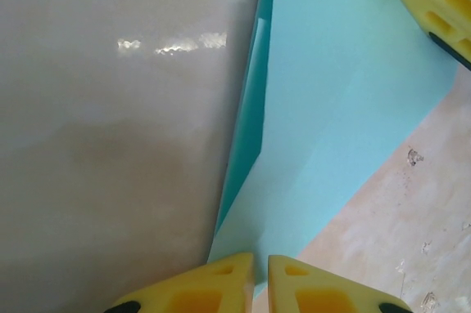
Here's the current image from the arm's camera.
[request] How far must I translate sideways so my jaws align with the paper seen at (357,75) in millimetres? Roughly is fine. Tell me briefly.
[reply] Probably 29mm right.
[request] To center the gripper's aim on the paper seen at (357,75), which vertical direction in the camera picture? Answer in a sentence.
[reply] It's up.
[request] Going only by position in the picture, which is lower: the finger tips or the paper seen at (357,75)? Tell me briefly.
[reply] In the picture, the finger tips appear lower than the paper seen at (357,75).
